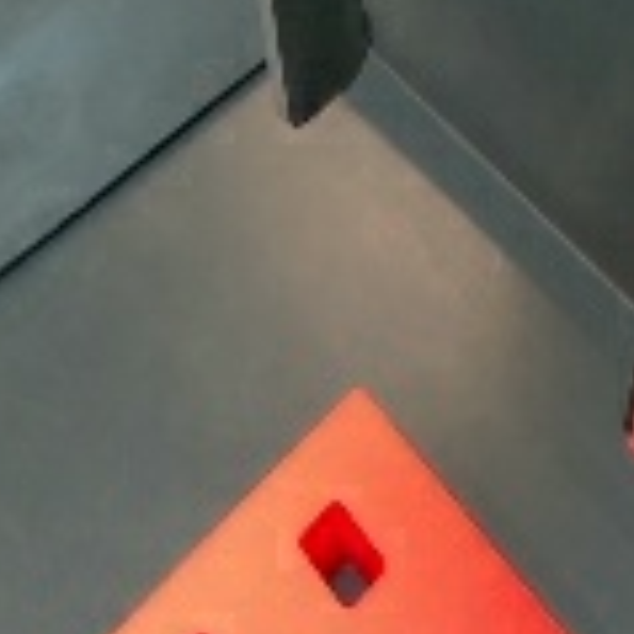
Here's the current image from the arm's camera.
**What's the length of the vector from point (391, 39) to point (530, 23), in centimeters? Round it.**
12 centimeters

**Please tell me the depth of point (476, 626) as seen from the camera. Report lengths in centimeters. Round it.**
34 centimeters

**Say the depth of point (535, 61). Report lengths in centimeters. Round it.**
46 centimeters

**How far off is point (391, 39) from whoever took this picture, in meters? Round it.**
0.56 meters

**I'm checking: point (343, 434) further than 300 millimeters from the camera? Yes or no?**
yes

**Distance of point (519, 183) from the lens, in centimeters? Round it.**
50 centimeters

